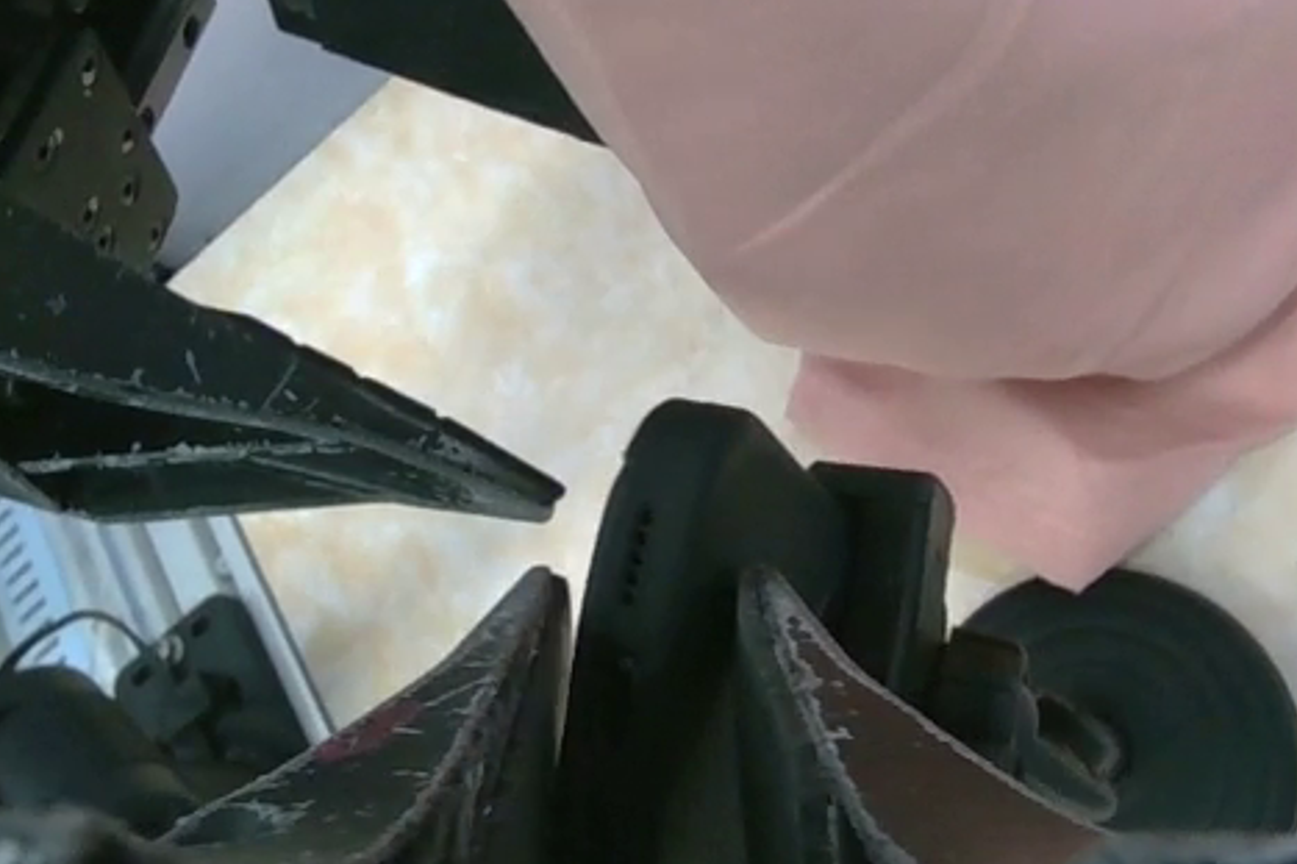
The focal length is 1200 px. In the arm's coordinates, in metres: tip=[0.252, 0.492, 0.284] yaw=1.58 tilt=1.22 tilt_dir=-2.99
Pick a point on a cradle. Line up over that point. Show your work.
Cradle: at (887, 568)
Going straight down, the gripper lands at: (651, 601)
Gap right in the picture ≈ 0.022 m
Gap up in the picture ≈ 0.011 m
Picture right, in the arm's axes = (cos(yaw), sin(yaw)) = (cos(1.58), sin(1.58)) = (-0.009, 1.000)
Picture up, in the arm's axes = (-sin(yaw), cos(yaw)) = (-1.000, -0.009)
Move = gap right × picture right + gap up × picture up = 0.022 × (-0.009, 1.000) + 0.011 × (-1.000, -0.009) = (-0.011, 0.022) m
Goal = tip + move = (0.252, 0.492) + (-0.011, 0.022) = (0.241, 0.514) m
Length of the move = √((-0.011)² + 0.022²) = 0.025 m
Lined up before moving (within 0.02 m)? 0.025 ≥ 0.02, so no
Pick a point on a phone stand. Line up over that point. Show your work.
Phone stand: at (1145, 693)
Going straight down, the gripper lands at: (651, 601)
Gap right in the picture ≈ 0.057 m
Gap up in the picture ≈ 0.013 m (measured in the arm's xy plane; from this camera angle, the point appears below the landing spot)
Picture right, in the arm's axes = (cos(yaw), sin(yaw)) = (cos(1.58), sin(1.58)) = (-0.009, 1.000)
Picture up, in the arm's axes = (-sin(yaw), cos(yaw)) = (-1.000, -0.009)
Move = gap right × picture right + gap up × picture up = 0.057 × (-0.009, 1.000) + 0.013 × (-1.000, -0.009) = (-0.014, 0.057) m
Goal = tip + move = (0.252, 0.492) + (-0.014, 0.057) = (0.238, 0.549) m
Length of the move = √((-0.014)² + 0.057²) = 0.059 m
Lined up before moving (within 0.02 m)? 0.059 ≥ 0.02, so no
